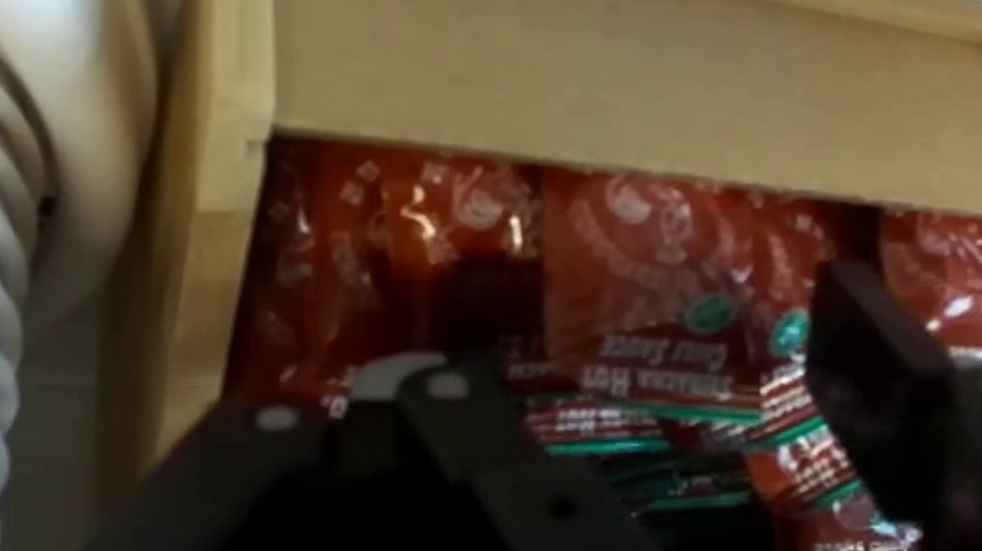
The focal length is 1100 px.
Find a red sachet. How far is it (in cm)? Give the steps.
Position in the image: (645, 237)
Edges: (649, 176), (653, 411)
Apparent span = √((653 - 649)² + (411 - 176)²) = 235 px
Real span ≈ 3.5 cm
Distance = focal length × real span / apparent span = 1100 × 3.5 / 235 = 16.4 cm
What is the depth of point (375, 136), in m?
0.150
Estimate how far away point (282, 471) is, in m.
0.107
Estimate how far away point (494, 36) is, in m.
0.169
